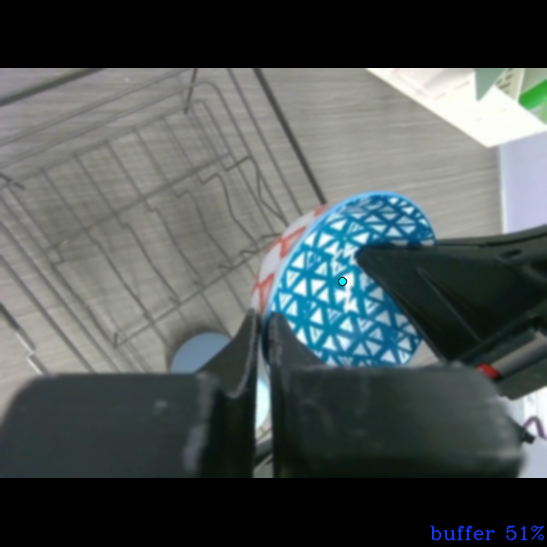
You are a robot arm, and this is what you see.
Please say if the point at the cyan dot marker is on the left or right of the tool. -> Right.
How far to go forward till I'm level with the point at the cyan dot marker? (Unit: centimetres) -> 5 centimeters.
